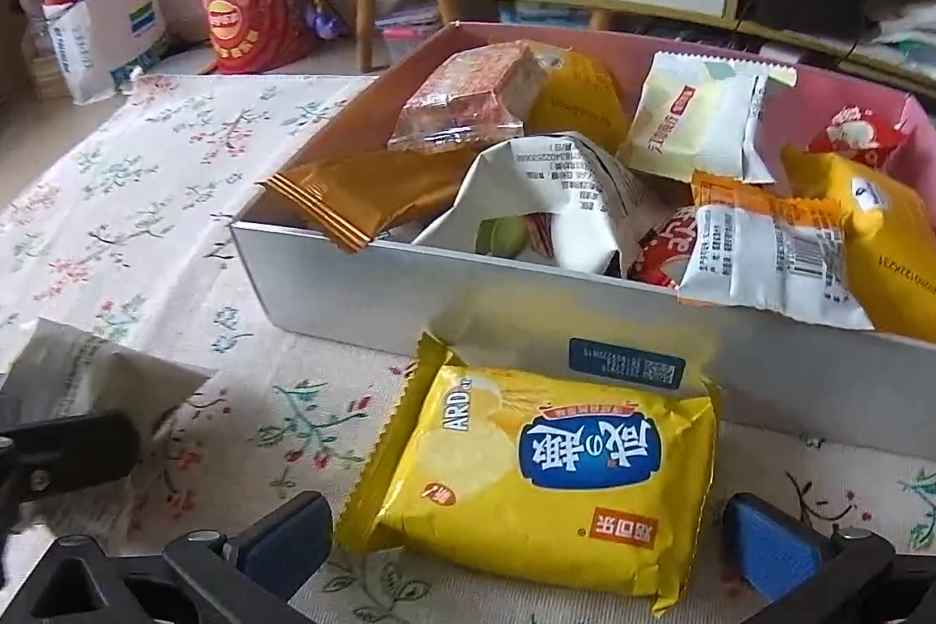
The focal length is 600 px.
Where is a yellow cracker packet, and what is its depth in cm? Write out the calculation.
Pixel: (540, 479)
Endpoints: (377, 440), (701, 511)
Span in pixels = √((701 − 377)² + (511 − 440)²) = 332 px
Actual span ≈ 8.3 cm
Depth = focal length × actual span ÷ span in pixels = 600 × 8.3 ÷ 332 = 15.0 cm
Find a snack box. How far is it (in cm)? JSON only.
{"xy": [693, 342], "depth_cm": 15.0}
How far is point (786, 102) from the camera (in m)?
0.269
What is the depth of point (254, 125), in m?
0.306
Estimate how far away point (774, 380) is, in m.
0.152
